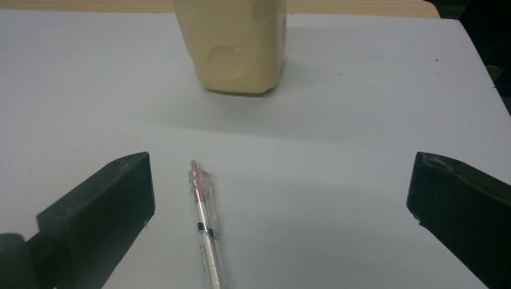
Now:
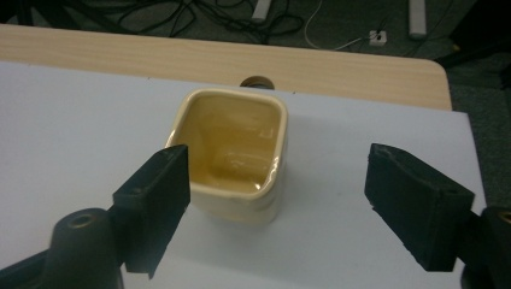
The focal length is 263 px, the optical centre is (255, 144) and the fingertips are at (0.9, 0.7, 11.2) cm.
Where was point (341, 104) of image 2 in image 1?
[338, 18]
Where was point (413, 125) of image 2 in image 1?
[407, 30]
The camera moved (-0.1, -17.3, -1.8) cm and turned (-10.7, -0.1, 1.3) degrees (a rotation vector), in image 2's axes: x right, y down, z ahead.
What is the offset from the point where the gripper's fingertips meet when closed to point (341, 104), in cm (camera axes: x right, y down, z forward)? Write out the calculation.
Match in image 1: (338, 18)
Lens distortion: small
Corrected for the turn = (338, 18) rotated by (10.7, 0.1, -1.3) degrees = (345, -51)
Shift in y = -51 - 104 = -155 px
Pixels from centre = -51 - 144 = -195 px
Depth = (focal length · move down - pixels from centre · move ahead) / shift = (263 · (-17.3) - (-195) · (-1.8)) / (-155) = (-4549.9 - 351) / (-155) = -4900.9 / (-155) = 31.6 cm
Right of the camera ≈ 10.5 cm
Down from the camera ≈ -4.8 cm
Offset = (right, down, depth) - fingertips = (10.5, -4.8, 31.6) - (0.9, 0.7, 11.2) = (9.6, -5.5, 20.4) cm
Would the fingertips close on that exact spot? no
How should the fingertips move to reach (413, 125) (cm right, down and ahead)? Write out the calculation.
Match in image 1: (407, 30)
Lens distortion: small
Corrected for the turn = (407, 30) rotated by (10.7, 0.1, -1.3) degrees = (421, -38)
Shift in y = -38 - 125 = -163 px
Pixels from centre = -38 - 144 = -182 px
Depth = (focal length · move down - pixels from centre · move ahead) / shift = (263 · (-17.3) - (-182) · (-1.8)) / (-163) = (-4549.9 - 327.6) / (-163) = -4877.5 / (-163) = 29.9 cm
Right of the camera ≈ 18.2 cm
Down from the camera ≈ -2.1 cm
Offset = (right, down, depth) - fingertips = (18.2, -2.1, 29.9) - (0.9, 0.7, 11.2) = (17.3, -2.8, 18.7) cm
Would the fingertips close on that exact spot? no
